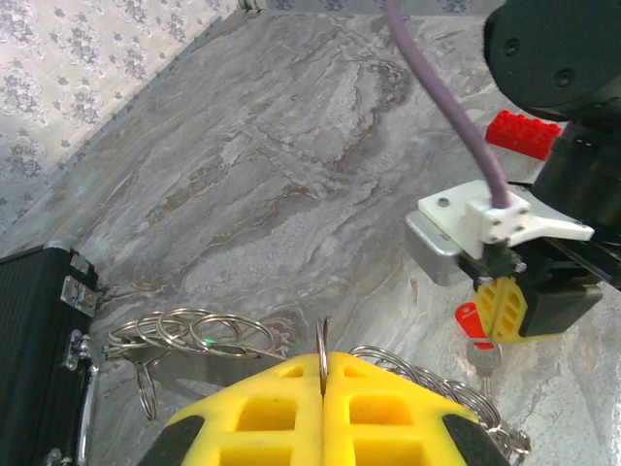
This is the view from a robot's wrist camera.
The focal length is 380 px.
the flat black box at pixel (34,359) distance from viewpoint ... 287 mm
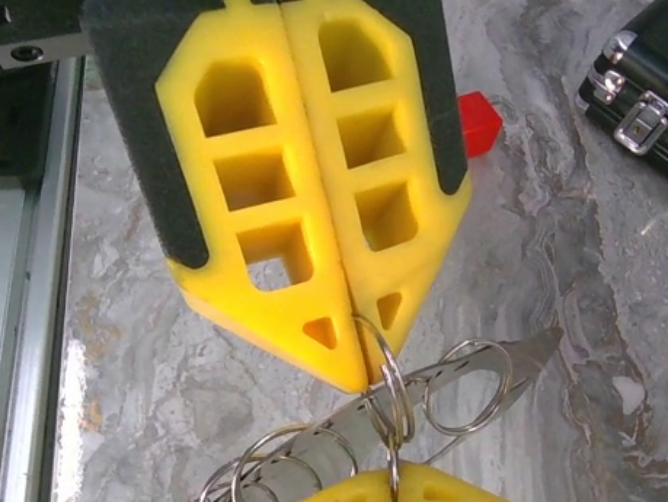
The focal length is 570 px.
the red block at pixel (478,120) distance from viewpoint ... 352 mm
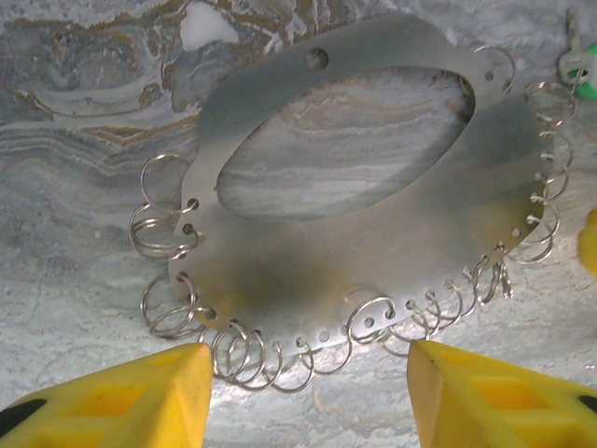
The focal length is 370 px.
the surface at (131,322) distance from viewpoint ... 142 mm
